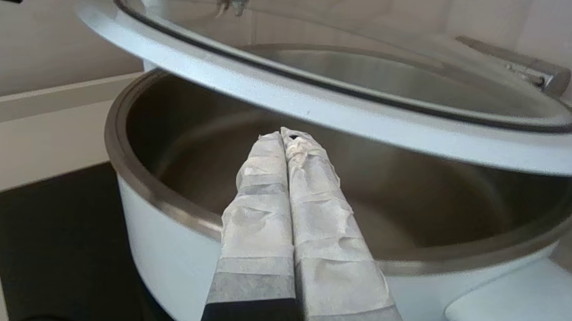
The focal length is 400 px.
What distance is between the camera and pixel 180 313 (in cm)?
24.7

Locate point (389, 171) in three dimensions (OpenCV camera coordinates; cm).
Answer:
(9.9, 1.1, 39.9)

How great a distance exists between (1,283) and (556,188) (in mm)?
384

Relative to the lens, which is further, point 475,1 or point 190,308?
point 475,1

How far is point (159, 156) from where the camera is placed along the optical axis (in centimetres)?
36.2

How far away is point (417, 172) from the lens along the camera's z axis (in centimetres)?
38.7

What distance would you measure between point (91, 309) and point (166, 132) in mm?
169

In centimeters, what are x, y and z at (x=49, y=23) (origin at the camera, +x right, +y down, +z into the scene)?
(-32.4, -18.9, 52.3)

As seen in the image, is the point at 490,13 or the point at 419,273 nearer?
the point at 419,273

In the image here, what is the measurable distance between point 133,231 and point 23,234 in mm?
147

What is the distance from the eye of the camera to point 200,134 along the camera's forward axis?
0.415 m

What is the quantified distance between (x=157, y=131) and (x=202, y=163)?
0.060m

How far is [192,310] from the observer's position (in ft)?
0.771

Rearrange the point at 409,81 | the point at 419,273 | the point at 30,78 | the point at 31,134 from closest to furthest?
the point at 419,273, the point at 409,81, the point at 31,134, the point at 30,78

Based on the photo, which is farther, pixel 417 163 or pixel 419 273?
pixel 417 163

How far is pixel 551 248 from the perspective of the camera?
0.208m

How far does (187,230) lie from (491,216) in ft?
0.795

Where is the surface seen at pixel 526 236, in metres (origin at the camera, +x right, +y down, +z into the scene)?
(0.114, 0.036, 0.199)

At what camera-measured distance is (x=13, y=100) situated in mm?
484

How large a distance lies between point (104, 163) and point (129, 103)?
0.482ft

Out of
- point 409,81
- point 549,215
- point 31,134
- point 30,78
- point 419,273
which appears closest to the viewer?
point 419,273

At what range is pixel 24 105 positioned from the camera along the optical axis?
49.2 centimetres

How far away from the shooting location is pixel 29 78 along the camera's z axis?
531 mm
